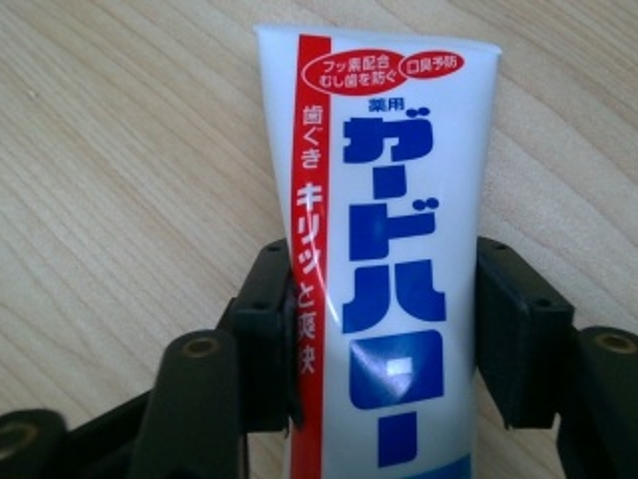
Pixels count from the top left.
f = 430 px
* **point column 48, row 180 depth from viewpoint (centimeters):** 11.9
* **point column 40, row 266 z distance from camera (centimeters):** 11.7
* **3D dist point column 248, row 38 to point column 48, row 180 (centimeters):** 6.5
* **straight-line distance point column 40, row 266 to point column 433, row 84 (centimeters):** 10.7
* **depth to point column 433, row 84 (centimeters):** 8.2
